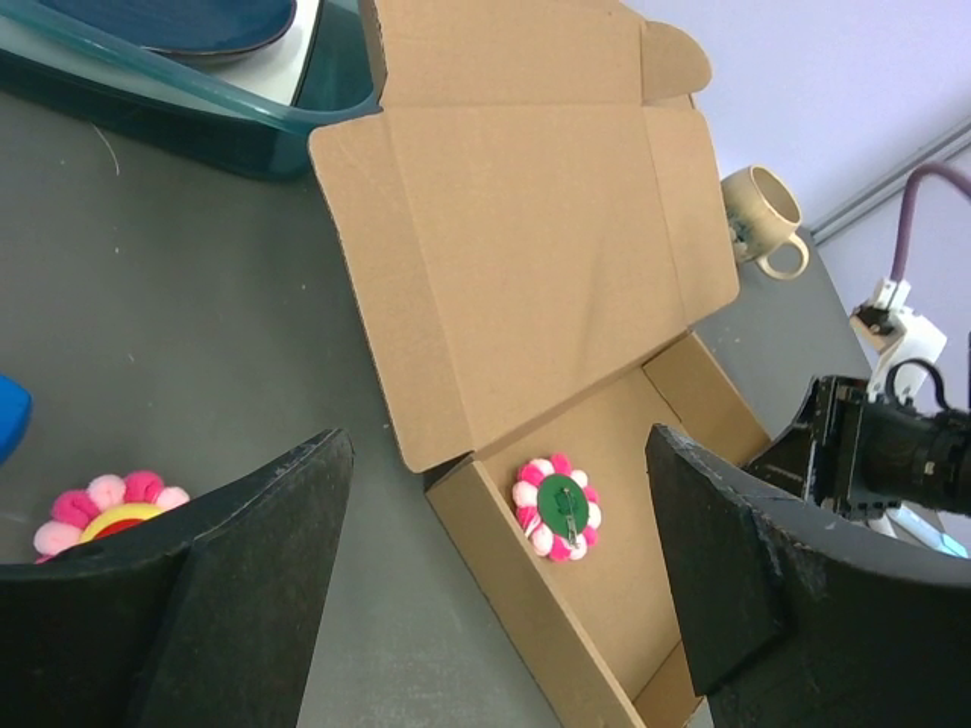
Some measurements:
- Is the box at <527, 208> found on the right side of the jaws from the camera's view? Return a boolean.
= True
- On which side, left or right, of the fingers is the flower at <554, 496>?
= right
- Range to the flower at <554, 496> (centimeters)?
= 39.3
- how much further does the gripper need to advance to be level with the box at <527, 208>
[centimeters]
= 21.4
